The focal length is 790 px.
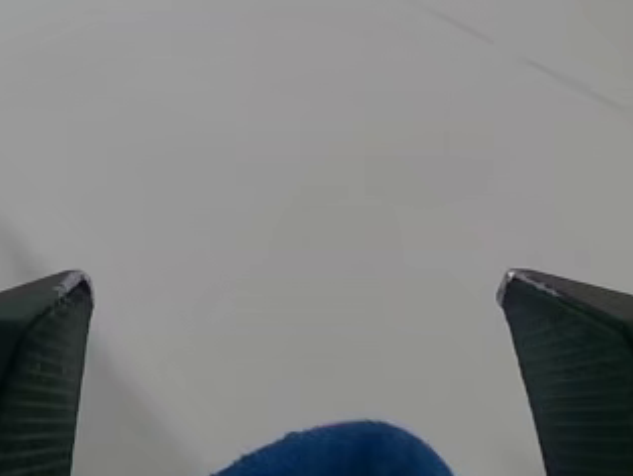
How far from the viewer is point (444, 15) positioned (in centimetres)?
32.2

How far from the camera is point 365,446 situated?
0.537 ft

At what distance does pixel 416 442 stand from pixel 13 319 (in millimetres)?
113

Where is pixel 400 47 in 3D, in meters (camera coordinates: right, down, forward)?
(0.032, -0.074, 0.310)

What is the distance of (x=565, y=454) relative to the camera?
0.09 metres

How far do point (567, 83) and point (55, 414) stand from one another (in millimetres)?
246

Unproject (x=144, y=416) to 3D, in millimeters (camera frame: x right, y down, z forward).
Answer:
(-47, 48, 211)

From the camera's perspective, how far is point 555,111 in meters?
0.28

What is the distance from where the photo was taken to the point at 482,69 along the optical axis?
0.967 feet

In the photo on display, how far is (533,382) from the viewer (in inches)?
3.89

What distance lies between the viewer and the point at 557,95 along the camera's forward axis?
28.2cm

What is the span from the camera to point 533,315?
99 millimetres

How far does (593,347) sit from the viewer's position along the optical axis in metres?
0.08

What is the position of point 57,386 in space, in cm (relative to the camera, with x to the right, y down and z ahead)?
(-2.8, 1.6, 8.2)
